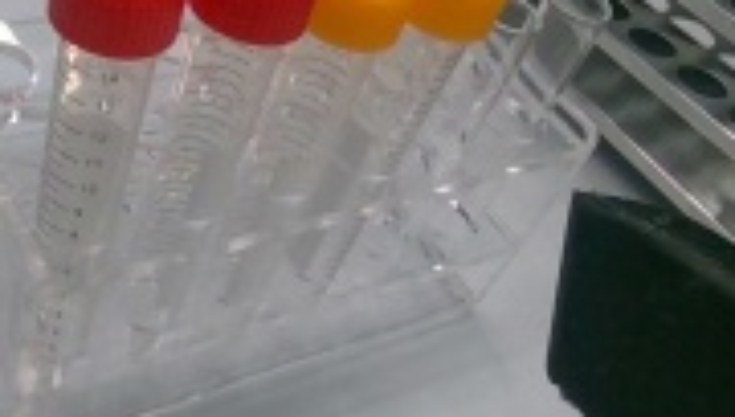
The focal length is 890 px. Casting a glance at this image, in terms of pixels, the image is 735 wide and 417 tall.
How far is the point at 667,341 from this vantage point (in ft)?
0.300

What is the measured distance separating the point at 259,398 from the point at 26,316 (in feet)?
0.301

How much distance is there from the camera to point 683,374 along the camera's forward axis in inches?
3.51

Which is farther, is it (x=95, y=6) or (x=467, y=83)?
(x=467, y=83)

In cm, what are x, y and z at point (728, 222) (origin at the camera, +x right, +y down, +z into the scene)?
(12.1, 0.5, 33.8)

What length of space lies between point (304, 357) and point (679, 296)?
17.2cm

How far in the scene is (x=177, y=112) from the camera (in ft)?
0.531

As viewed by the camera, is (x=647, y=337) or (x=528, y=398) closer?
(x=647, y=337)

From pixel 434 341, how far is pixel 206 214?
11.7 cm

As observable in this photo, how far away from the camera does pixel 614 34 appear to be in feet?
1.157

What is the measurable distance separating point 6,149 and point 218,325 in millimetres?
72

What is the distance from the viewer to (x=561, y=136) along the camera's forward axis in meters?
0.244

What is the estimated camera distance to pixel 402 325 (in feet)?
0.901

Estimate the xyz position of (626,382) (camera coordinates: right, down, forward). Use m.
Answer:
(0.025, 0.018, 0.097)

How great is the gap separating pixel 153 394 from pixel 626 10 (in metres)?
0.233

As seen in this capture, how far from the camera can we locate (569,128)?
0.251 metres

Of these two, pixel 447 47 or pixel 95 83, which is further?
pixel 447 47

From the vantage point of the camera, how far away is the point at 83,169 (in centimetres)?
15.2

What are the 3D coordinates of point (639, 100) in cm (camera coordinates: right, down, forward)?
(9.7, -4.0, 35.7)

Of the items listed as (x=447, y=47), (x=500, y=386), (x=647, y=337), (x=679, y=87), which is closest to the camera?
(x=647, y=337)

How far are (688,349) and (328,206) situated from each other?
115mm

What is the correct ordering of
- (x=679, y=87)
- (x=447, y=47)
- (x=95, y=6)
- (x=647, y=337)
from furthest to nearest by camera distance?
1. (x=679, y=87)
2. (x=447, y=47)
3. (x=95, y=6)
4. (x=647, y=337)

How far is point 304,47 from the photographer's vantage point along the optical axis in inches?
6.55
